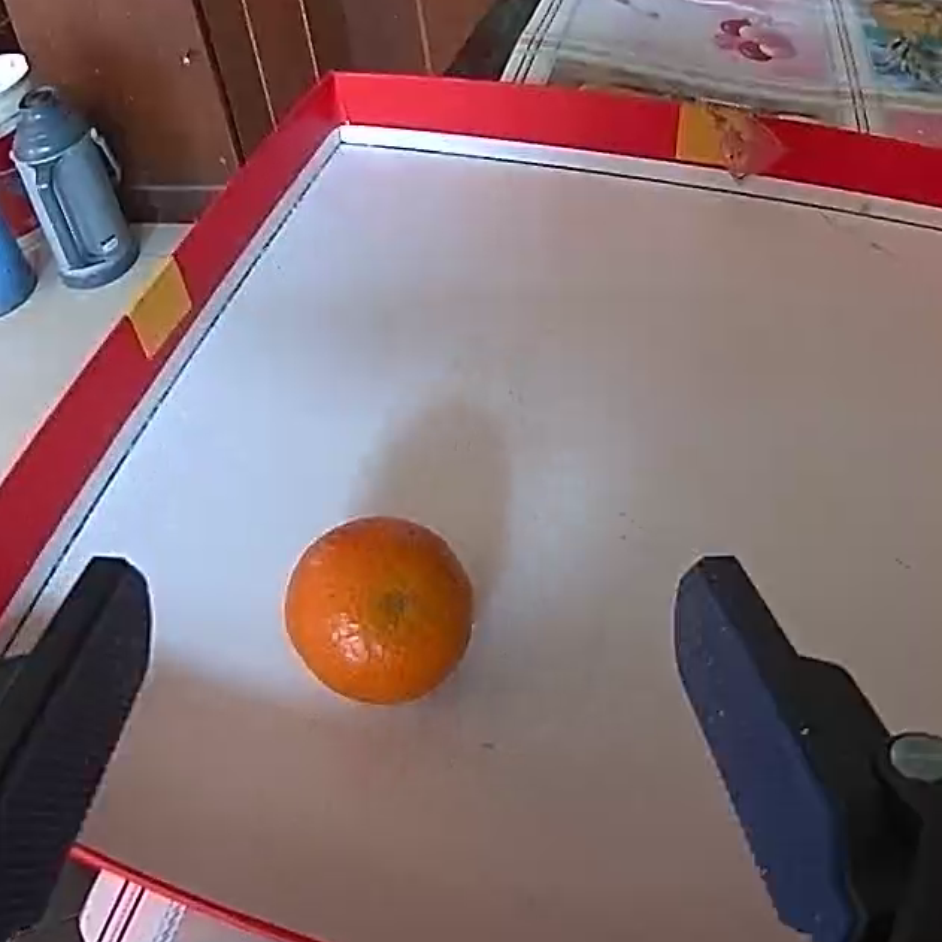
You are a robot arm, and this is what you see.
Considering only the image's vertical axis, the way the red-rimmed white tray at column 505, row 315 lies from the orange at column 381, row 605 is up.
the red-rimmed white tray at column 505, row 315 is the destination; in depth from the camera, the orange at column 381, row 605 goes farther
